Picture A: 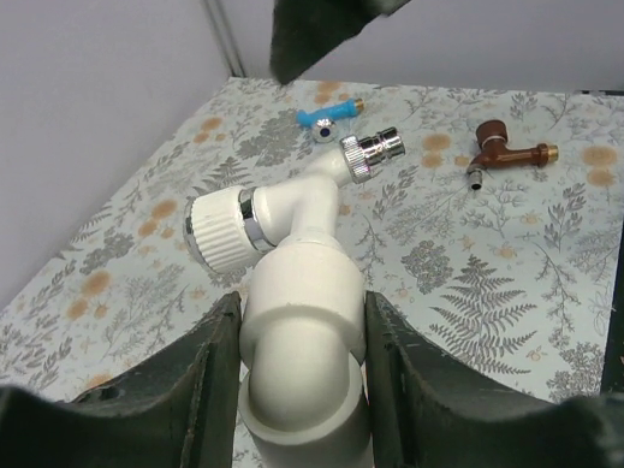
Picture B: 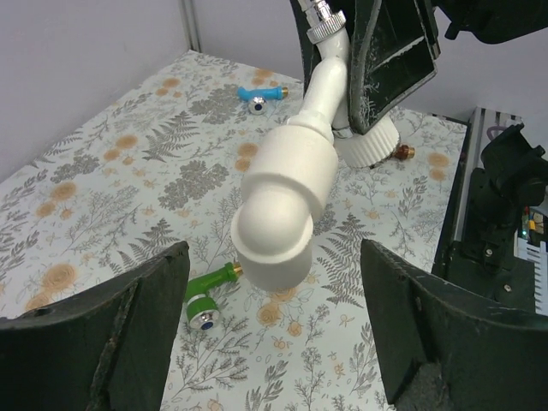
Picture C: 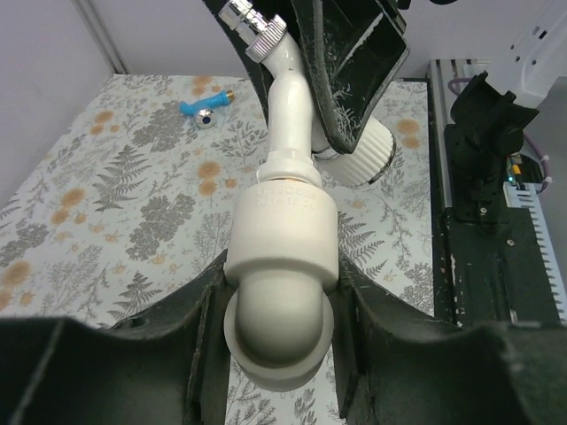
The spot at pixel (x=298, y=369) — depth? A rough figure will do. ~10 cm
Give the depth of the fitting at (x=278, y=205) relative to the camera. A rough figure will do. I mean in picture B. ~12 cm
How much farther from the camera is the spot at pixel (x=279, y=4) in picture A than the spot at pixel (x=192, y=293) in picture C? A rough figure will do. 16 cm
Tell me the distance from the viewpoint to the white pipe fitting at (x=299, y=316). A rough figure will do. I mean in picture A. ~12 cm
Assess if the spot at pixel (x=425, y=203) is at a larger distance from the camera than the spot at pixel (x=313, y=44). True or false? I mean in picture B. true
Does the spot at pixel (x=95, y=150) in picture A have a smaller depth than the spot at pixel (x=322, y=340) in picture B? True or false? false
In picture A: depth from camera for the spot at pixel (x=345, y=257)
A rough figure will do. ~14 cm
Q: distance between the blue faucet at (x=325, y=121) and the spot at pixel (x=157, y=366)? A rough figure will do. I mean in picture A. ~65 cm
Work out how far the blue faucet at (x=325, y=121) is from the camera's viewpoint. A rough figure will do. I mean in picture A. ~71 cm
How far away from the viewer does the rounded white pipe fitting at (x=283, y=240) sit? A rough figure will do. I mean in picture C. ~11 cm
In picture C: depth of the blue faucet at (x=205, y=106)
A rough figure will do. ~65 cm
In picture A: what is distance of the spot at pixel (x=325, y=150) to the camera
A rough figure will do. ~72 cm
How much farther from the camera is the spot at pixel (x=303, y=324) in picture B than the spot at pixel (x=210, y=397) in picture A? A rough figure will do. 33 cm
